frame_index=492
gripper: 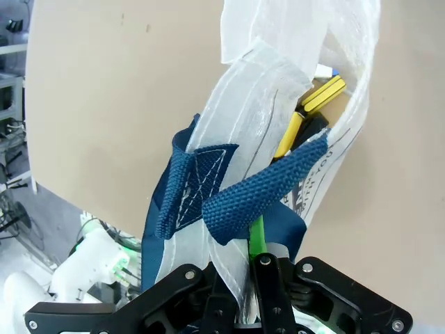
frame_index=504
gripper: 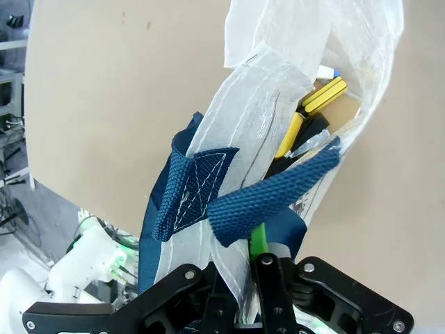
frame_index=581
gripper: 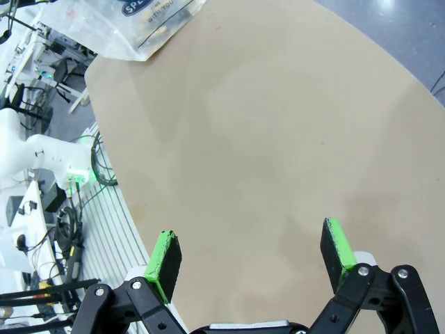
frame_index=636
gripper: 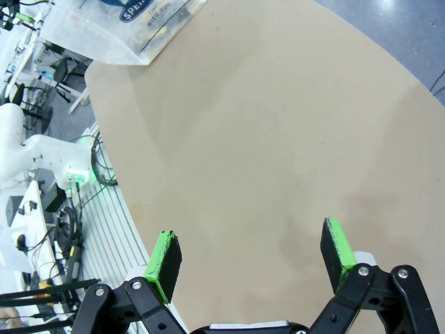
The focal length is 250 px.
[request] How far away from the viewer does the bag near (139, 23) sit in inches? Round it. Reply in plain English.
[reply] The distance from the camera to the bag near (139, 23) is 20 inches.
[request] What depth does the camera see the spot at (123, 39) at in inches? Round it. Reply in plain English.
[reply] The spot at (123, 39) appears at a camera distance of 20 inches.
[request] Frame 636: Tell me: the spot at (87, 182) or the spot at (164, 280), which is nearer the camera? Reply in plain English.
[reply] Of the spot at (87, 182) and the spot at (164, 280), the lower depth value goes to the spot at (164, 280).
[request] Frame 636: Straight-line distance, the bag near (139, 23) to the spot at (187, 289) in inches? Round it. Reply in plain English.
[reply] The segment joining the bag near (139, 23) and the spot at (187, 289) has a length of 24 inches.
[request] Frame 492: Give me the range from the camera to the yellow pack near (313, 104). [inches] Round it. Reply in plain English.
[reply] Measured from the camera, the yellow pack near (313, 104) is 12 inches away.
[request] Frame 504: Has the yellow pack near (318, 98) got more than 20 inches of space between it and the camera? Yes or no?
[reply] no
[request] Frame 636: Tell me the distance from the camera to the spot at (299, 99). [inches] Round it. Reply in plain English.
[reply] The distance between the lens and the spot at (299, 99) is 16 inches.
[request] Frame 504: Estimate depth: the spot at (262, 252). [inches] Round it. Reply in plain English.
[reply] The range from the camera to the spot at (262, 252) is 4 inches.
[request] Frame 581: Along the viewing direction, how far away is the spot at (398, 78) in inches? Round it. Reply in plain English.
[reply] Measured from the camera, the spot at (398, 78) is 13 inches away.
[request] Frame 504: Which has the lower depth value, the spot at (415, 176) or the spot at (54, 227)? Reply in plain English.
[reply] Out of the spot at (415, 176) and the spot at (54, 227), closest to the camera is the spot at (415, 176).
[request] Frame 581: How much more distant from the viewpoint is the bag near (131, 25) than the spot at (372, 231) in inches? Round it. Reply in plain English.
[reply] Along the depth axis, the bag near (131, 25) lies beyond the spot at (372, 231) by 7 inches.
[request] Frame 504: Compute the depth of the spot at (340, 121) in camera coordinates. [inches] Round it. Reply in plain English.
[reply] The camera sees the spot at (340, 121) at a depth of 12 inches.
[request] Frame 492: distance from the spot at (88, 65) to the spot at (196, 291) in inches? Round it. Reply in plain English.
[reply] A string stretched from the spot at (88, 65) to the spot at (196, 291) would measure 18 inches.
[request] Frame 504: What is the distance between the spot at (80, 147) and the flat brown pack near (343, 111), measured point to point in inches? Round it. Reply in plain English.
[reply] The spot at (80, 147) and the flat brown pack near (343, 111) are 19 inches apart.
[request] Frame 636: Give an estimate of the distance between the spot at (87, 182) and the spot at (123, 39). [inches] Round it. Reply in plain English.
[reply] The Euclidean distance from the spot at (87, 182) to the spot at (123, 39) measures 22 inches.
